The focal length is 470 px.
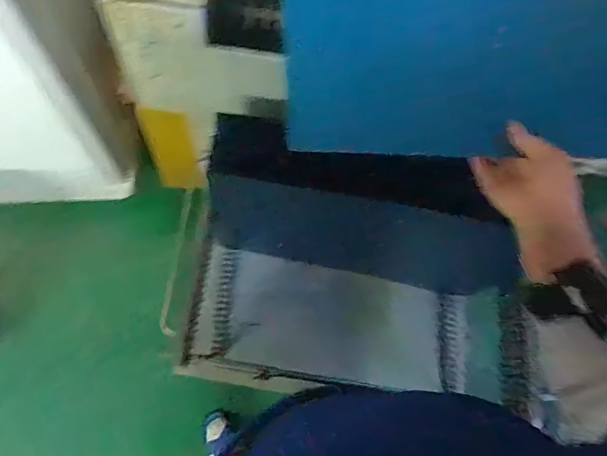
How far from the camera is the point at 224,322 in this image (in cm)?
105.4

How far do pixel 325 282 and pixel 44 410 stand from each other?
4.547 feet

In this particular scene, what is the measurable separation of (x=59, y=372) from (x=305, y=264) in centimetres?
132.5

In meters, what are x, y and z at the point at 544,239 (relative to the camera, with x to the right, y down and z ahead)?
(0.250, 0.010, 0.535)

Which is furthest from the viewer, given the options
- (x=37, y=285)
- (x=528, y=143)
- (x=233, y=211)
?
(x=37, y=285)

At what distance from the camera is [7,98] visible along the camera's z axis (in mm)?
1621

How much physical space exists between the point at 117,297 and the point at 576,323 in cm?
177.7

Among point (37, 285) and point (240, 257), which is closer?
point (240, 257)

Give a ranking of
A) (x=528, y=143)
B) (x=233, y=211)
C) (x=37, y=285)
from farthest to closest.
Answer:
(x=37, y=285) > (x=233, y=211) > (x=528, y=143)

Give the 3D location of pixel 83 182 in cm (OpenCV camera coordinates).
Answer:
(-86.1, -17.4, 171.5)

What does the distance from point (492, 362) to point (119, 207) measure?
1498mm

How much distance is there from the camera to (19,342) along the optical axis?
5.858ft

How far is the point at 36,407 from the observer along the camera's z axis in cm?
175.2

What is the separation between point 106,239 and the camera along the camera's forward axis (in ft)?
6.249

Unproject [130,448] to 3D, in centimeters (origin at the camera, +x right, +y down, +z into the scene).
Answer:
(-69.8, 88.1, 184.1)

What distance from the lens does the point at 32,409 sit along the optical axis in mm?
1746

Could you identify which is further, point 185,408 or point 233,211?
point 185,408

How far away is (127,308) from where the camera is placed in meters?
1.921

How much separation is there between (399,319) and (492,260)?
10.41 inches

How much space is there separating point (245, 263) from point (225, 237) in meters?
0.076

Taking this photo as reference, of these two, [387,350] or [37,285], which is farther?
[37,285]

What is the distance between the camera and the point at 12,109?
164.8 centimetres

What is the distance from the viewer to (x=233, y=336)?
1070 millimetres
